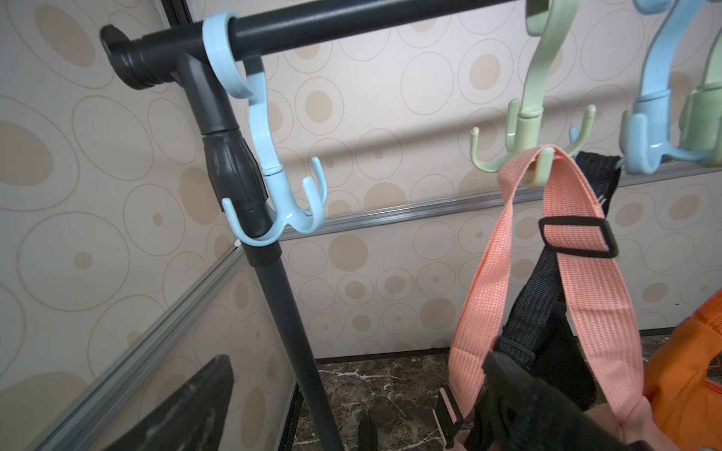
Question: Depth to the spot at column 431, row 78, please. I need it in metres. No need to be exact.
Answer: 0.50 metres, roughly.

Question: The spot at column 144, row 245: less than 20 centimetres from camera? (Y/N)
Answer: N.

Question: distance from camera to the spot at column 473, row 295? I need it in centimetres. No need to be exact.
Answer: Roughly 23 centimetres from the viewpoint.

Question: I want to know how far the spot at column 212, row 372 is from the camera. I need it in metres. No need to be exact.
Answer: Looks like 0.08 metres.

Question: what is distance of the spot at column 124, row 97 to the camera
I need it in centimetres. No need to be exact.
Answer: The depth is 36 centimetres.

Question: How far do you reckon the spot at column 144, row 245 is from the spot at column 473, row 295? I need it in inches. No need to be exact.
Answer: 17 inches

